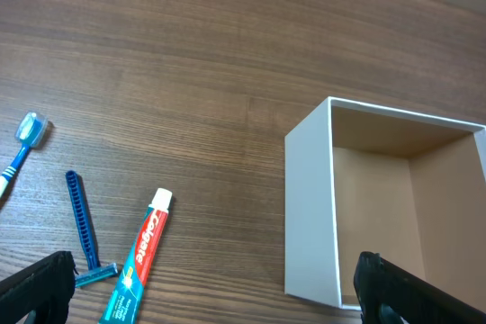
> Sweeping the blue-and-white toothbrush at (34, 121) away from the toothpaste tube at (124, 309) means moving it which way in the image, right or left?
left
> If things can only be pushed leftward in the camera's view, which of the toothpaste tube at (124, 309) or the blue-and-white toothbrush at (34, 121) should be pushed to widen the gap between them?
the blue-and-white toothbrush
> Sorting the blue-and-white toothbrush at (34, 121) and the toothpaste tube at (124, 309) by pixel row counted from the top, smallest first, which ends up first in the list: the toothpaste tube at (124, 309) or the blue-and-white toothbrush at (34, 121)?
the blue-and-white toothbrush
